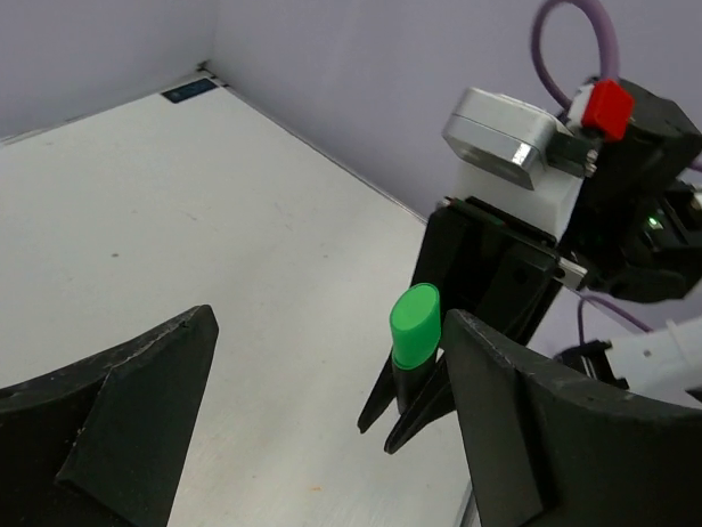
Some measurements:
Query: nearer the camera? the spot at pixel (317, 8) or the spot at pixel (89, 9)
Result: The spot at pixel (89, 9)
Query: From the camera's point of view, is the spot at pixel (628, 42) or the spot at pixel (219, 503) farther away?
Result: The spot at pixel (628, 42)
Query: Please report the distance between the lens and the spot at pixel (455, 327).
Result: 13.5 cm
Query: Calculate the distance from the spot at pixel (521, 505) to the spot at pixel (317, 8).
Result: 78.1 cm
